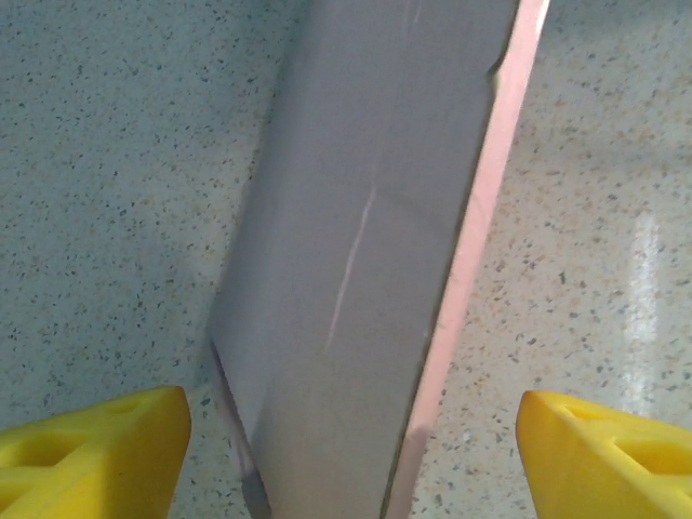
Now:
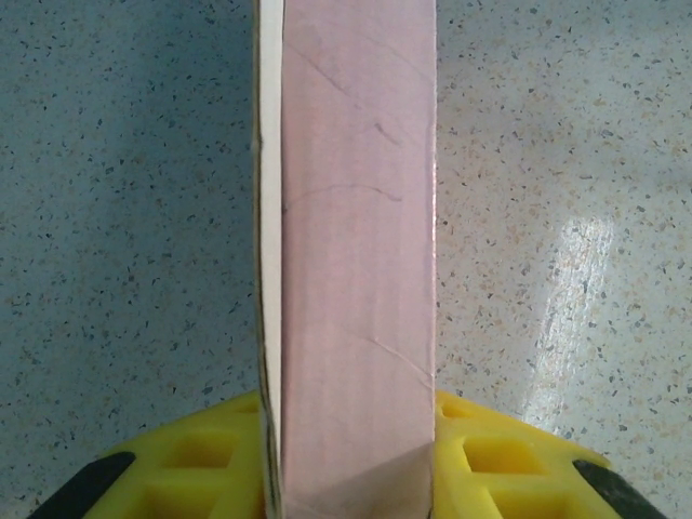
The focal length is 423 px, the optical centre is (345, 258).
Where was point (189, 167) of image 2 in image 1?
[188, 202]
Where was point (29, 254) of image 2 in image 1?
[58, 290]
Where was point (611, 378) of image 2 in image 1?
[599, 369]
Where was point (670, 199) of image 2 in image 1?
[643, 185]
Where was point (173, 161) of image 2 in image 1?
[175, 199]
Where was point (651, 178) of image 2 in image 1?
[620, 167]
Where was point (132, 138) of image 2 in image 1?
[141, 184]
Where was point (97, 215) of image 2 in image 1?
[113, 252]
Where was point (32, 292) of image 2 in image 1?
[59, 322]
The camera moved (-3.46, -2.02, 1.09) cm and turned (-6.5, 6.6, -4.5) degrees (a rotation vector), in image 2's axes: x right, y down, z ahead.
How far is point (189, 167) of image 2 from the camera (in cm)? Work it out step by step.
Match in image 1: (188, 202)
Lens distortion: small
Corrected for the turn = (188, 202) rotated by (6.5, -6.6, 4.5) degrees = (132, 133)
Parallax in x = 132 - 189 = -57 px
Pixels from centre = 132 - 345 = -213 px
Depth = (focal length * move right - pixels from centre * move ahead) / parallax = (423 * (-3.46) - (-213) * 1.09) / (-57) = (-1463.58 - (-232.17)) / (-57) = -1231.41 / (-57) = 21.6 cm
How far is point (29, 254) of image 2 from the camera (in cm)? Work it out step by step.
Match in image 1: (58, 290)
Lens distortion: small
Corrected for the turn = (58, 290) rotated by (6.5, -6.6, 4.5) degrees = (-20, 216)
Parallax in x = -20 - 29 = -49 px
Pixels from centre = -20 - 345 = -365 px
Depth = (focal length * move right - pixels from centre * move ahead) / parallax = (423 * (-3.46) - (-365) * 1.09) / (-49) = (-1463.58 - (-397.85)) / (-49) = -1065.73 / (-49) = 21.7 cm
